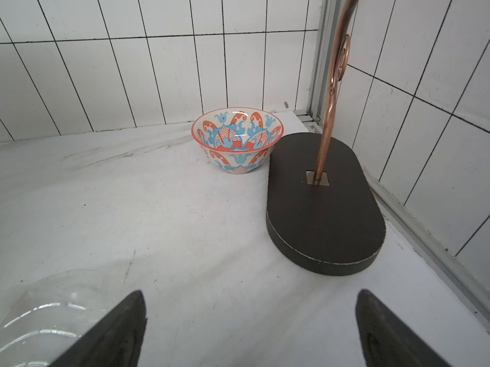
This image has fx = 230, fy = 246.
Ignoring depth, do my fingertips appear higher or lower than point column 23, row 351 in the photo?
higher
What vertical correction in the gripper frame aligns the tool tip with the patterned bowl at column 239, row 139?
33 mm down
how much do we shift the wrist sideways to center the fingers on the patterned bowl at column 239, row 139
24 mm left
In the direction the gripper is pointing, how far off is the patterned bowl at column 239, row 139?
287 mm
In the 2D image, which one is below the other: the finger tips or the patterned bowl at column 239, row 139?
the finger tips
